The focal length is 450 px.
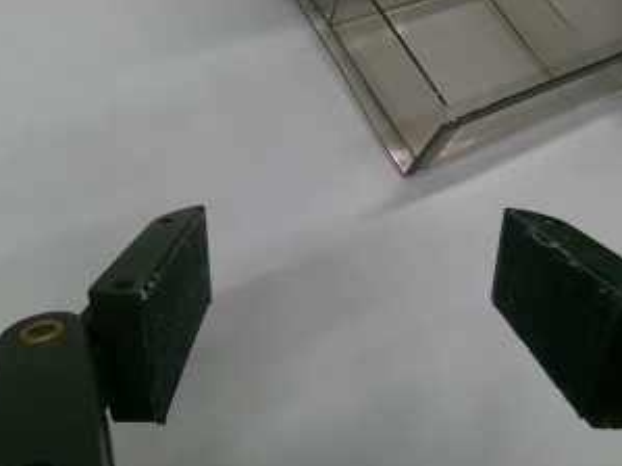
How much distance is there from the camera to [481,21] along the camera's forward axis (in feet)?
0.605

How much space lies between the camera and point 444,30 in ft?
0.590

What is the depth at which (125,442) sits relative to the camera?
11.2 cm

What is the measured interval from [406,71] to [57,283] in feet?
0.446

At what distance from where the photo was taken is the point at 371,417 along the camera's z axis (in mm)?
122

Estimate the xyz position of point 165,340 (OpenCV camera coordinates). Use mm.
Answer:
(-24, 18, 74)

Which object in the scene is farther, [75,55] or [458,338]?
[75,55]

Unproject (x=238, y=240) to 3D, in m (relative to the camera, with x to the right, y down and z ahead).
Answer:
(-0.022, 0.002, 0.136)

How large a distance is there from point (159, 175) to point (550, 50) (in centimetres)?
16.1

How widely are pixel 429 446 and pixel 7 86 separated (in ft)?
0.561

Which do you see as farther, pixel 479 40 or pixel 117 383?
pixel 479 40

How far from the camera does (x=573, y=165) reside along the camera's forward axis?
165mm

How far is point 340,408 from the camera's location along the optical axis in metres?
0.121

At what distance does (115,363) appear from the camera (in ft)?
0.226

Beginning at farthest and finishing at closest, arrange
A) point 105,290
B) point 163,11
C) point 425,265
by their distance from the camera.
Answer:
point 163,11 → point 425,265 → point 105,290

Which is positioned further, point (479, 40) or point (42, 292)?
point (479, 40)

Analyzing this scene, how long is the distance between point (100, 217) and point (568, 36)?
0.194 meters

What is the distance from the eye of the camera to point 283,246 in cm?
13.7

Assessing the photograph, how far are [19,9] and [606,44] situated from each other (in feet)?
0.756

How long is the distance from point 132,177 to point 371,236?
3.03 inches

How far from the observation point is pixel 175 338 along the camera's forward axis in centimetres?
7.9

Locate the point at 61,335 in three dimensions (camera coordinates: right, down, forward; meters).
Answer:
(-0.036, 0.015, 0.065)

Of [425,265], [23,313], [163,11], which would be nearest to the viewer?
[23,313]
